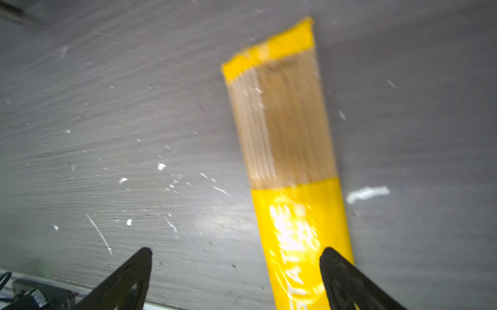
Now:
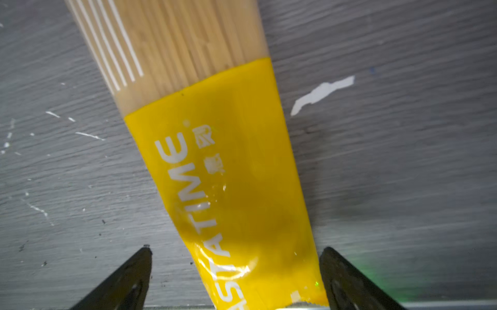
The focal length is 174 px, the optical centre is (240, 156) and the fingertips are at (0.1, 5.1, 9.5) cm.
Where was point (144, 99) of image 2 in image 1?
[270, 185]
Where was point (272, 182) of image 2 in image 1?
[334, 242]
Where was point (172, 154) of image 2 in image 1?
[279, 215]
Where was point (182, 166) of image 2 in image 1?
[284, 222]
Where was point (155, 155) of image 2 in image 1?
[270, 213]
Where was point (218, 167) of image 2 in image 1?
[305, 227]
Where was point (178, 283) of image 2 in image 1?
[248, 302]
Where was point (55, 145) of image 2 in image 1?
[199, 191]
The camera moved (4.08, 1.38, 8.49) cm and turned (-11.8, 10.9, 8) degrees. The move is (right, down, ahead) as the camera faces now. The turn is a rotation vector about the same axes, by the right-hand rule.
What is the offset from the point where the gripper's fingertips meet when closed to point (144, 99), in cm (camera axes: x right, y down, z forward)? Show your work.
In image 1: (270, 185)
Lens distortion: small
Without the rotation = (270, 185) rotated by (11.8, -10.9, -8) degrees = (238, 147)
Disparity in x = 238 - 144 = 94 px
Pixels from centre = 238 - 240 = -2 px
Depth = (focal length × move right - pixels from centre × move ahead) / disparity = (174 × 4.08 - (-2) × 8.49) / 94 = (709.92 - (-16.98)) / 94 = 726.9 / 94 = 7.7 cm
Right of the camera = (x - centre x) × depth / focal length = (144 - 240) × 7.7 / 174 = -4.2 cm
Down from the camera = (y - centre y) × depth / focal length = (99 - 156) × 7.7 / 174 = -2.5 cm
Offset = (right, down, depth) - fingertips = (-4.2, -2.5, 7.7) - (0.1, 5.1, 9.5) = (-4.3, -7.6, -1.8) cm
Between the fingers? no
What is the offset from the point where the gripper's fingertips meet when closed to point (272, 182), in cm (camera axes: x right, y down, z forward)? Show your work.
In image 1: (334, 242)
Lens distortion: small, but non-square pixels can throw off triangulation
Estimated depth ≈ 8.4 cm
Right of the camera = (x - centre x) × depth / focal length = (272 - 240) × 8.4 / 174 = 1.5 cm
Down from the camera = (y - centre y) × depth / focal length = (182 - 156) × 8.4 / 174 = 1.3 cm
Offset = (right, down, depth) - fingertips = (1.5, 1.3, 8.4) - (0.1, 5.1, 9.5) = (1.4, -3.8, -1.1) cm
Between the fingers? no
